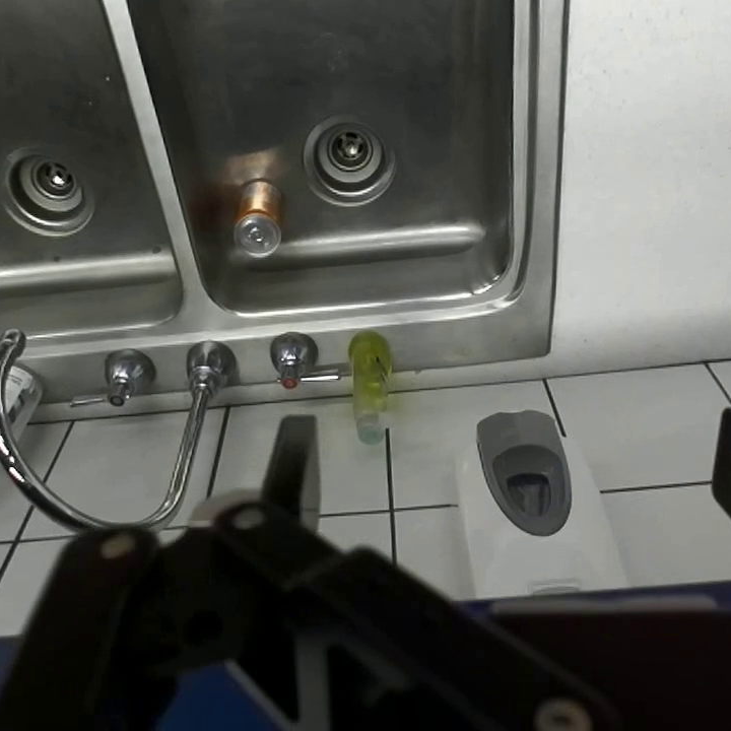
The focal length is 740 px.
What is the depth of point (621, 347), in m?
0.911
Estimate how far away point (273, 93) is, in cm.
84.1
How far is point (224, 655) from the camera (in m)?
0.117
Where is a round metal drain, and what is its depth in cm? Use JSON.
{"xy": [43, 191], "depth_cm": 91.8}
